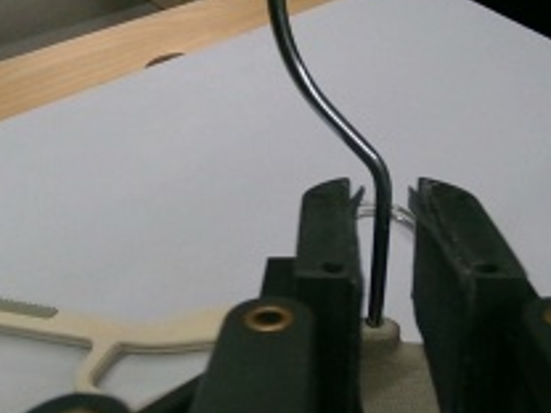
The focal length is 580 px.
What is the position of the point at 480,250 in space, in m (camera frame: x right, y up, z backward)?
(0.030, -0.006, -0.083)

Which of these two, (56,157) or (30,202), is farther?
(56,157)

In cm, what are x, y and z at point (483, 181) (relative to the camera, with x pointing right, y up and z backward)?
(12.0, 1.5, -32.3)

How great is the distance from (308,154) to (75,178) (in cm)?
12.7

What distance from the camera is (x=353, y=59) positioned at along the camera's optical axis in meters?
0.408

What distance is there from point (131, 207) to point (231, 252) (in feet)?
0.195

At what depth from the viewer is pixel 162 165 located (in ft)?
1.054

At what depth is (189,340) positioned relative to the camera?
0.795ft

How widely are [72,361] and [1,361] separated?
2.7cm

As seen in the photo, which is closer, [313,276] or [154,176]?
[313,276]

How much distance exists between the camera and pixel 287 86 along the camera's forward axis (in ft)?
1.247

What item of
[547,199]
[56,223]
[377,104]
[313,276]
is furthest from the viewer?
[377,104]

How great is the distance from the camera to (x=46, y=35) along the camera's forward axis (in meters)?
1.566

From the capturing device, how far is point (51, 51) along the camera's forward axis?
0.435 m

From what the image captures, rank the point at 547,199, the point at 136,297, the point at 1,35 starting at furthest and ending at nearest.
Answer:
the point at 1,35
the point at 547,199
the point at 136,297

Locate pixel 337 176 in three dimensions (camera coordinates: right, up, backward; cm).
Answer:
(3.5, 1.7, -32.2)

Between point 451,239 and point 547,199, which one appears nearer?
point 451,239

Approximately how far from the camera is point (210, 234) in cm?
28.8

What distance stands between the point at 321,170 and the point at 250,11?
0.228m

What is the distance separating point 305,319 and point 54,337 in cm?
19.9

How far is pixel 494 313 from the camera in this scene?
0.077m

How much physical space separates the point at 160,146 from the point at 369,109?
133 millimetres

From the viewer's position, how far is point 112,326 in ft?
0.806
